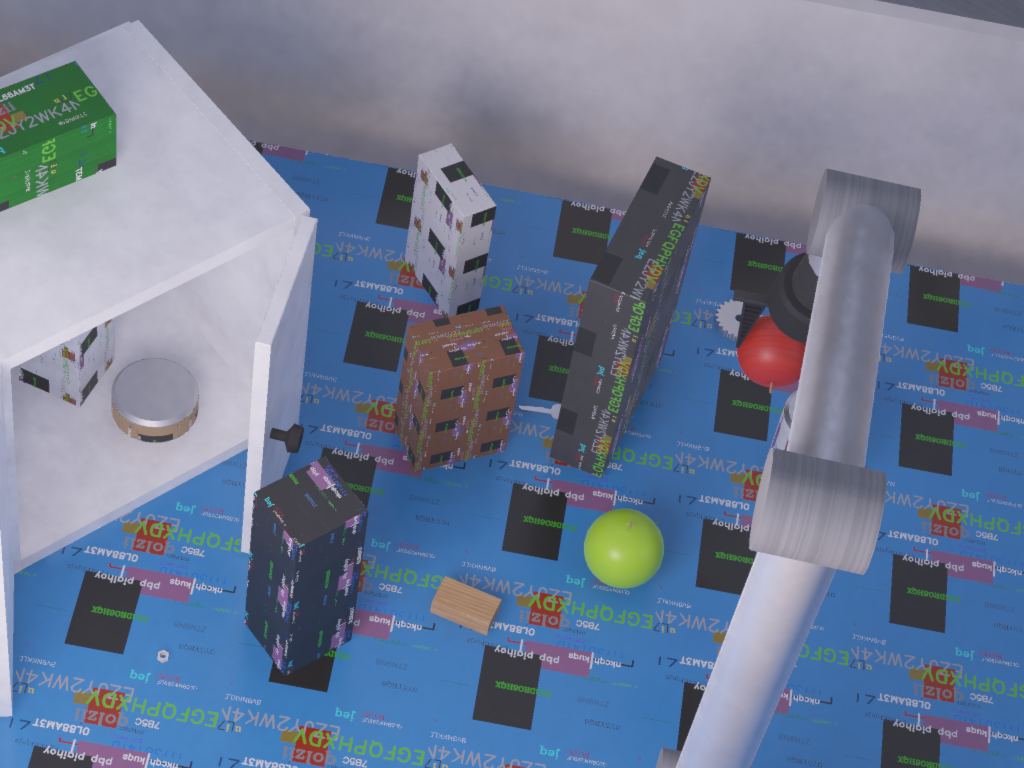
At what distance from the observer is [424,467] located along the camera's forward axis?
2563mm

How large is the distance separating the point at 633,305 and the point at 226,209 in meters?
0.383

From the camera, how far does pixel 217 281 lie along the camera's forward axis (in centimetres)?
252.4

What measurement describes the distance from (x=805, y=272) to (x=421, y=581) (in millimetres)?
520

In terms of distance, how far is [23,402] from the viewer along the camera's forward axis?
253.8cm

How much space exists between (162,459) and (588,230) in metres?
0.557

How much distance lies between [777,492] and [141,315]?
1.049 m

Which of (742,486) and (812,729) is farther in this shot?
(742,486)

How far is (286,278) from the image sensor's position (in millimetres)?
2270

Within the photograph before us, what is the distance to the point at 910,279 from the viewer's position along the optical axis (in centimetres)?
280.0

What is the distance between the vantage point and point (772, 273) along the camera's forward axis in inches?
109.50

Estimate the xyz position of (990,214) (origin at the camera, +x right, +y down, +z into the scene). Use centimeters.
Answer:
(53.0, -18.8, 285.3)

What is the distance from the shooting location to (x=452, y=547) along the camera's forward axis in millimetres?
2515

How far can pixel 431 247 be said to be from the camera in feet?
8.708

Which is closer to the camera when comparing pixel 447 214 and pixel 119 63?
pixel 119 63

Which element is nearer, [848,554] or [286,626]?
[848,554]

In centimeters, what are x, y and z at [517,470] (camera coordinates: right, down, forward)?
(0.6, 8.7, 258.1)

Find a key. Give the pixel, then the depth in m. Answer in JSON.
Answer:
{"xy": [542, 410], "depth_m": 2.627}

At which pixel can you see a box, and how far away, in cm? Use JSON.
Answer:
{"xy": [628, 315], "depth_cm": 238.9}
